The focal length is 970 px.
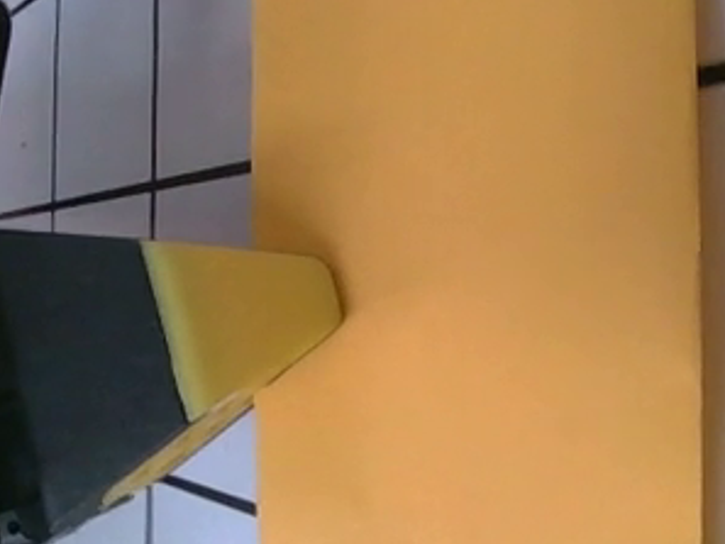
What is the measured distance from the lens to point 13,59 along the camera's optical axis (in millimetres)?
467

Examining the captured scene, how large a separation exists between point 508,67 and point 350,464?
0.290 ft

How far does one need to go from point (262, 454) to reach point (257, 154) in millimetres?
69

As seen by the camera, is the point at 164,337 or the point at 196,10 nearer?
the point at 164,337

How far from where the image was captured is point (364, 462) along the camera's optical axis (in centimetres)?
20.4

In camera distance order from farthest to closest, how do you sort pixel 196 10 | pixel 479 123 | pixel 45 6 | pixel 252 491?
pixel 45 6 > pixel 196 10 > pixel 252 491 > pixel 479 123

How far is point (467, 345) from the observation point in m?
0.19

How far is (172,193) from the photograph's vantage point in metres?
0.33

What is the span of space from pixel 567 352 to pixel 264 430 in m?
0.08

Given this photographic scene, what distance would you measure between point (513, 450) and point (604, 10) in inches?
3.25

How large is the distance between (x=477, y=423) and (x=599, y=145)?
58 millimetres

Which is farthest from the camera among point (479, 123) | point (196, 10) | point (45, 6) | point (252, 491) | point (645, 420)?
point (45, 6)

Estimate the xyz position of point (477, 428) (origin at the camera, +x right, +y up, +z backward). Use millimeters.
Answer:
(22, -30, -188)

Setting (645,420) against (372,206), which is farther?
(372,206)

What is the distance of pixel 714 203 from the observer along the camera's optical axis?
16.5cm

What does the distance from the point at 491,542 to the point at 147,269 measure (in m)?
0.08

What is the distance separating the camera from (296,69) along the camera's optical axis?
218mm

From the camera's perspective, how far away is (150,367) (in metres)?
0.18

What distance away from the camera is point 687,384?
0.538 ft

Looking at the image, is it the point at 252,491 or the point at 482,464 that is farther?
the point at 252,491

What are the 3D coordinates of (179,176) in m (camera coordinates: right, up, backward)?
(-0.061, 0.032, -0.322)

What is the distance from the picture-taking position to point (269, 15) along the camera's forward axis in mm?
224

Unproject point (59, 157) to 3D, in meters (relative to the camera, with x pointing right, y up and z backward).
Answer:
(-0.130, 0.049, -0.411)
